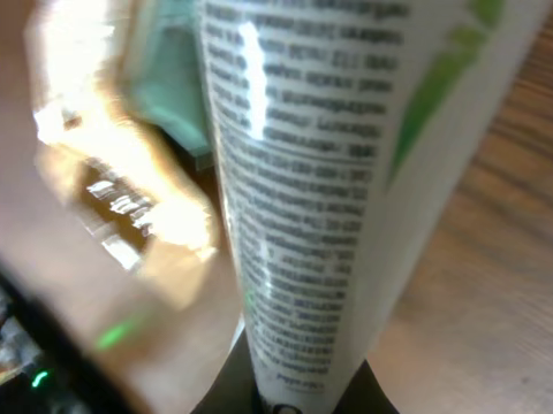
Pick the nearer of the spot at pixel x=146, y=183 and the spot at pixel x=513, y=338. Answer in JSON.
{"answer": "spot at pixel x=513, y=338"}
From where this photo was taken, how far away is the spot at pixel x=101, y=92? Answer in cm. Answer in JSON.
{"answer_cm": 15}
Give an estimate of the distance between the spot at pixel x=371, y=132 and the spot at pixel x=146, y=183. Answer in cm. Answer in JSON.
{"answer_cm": 14}
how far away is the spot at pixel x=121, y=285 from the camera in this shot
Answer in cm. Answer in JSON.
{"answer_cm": 28}
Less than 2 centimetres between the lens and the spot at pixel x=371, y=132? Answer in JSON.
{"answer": false}
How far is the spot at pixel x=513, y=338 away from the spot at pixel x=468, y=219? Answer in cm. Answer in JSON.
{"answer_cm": 5}
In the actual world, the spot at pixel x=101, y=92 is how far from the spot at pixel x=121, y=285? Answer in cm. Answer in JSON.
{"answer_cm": 18}
